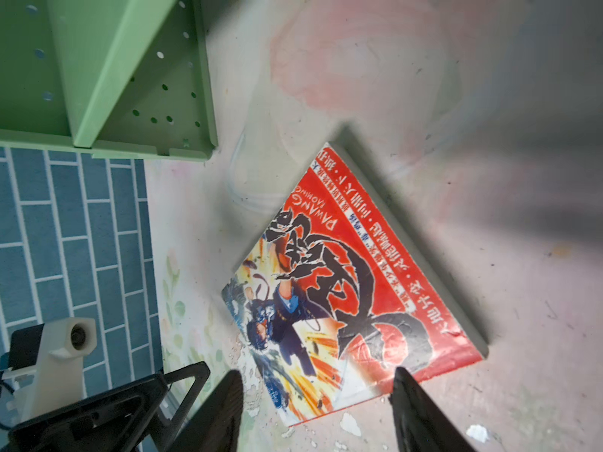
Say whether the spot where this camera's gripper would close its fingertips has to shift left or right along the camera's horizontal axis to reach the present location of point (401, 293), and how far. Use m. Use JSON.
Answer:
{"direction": "right", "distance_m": 0.056}

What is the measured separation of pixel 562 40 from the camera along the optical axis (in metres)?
0.105

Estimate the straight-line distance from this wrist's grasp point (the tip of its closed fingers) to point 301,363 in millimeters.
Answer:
136

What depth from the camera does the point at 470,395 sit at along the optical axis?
0.142m

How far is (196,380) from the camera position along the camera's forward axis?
0.217m

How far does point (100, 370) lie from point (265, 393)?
0.455 metres

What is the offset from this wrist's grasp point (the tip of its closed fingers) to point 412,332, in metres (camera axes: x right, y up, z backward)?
(0.062, -0.005, -0.053)

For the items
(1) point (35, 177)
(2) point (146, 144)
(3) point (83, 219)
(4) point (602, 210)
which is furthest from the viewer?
(3) point (83, 219)

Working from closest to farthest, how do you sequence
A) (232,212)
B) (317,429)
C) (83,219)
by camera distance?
(317,429) < (232,212) < (83,219)

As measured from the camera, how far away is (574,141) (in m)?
0.105

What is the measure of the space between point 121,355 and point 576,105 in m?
0.746

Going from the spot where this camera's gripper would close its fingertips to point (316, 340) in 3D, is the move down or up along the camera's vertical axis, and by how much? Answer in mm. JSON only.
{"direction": "down", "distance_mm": 32}

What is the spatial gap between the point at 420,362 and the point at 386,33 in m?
0.185

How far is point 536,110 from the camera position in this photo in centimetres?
11.3

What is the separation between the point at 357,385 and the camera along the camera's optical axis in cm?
17.9

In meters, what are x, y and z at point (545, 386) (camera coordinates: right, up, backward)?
(0.120, -0.074, -0.118)

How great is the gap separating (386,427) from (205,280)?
28.3cm

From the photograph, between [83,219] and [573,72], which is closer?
[573,72]

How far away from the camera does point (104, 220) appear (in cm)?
51.4

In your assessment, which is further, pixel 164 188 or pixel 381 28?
pixel 164 188

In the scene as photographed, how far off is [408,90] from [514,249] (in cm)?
9.9

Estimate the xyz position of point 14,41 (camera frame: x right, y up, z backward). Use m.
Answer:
(-0.209, 0.126, -0.199)

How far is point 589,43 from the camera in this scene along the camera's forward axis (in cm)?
10.0

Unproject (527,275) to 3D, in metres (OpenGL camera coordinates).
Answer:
(0.111, -0.023, -0.119)

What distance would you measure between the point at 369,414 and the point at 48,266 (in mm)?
572

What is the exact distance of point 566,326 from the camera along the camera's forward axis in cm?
11.1
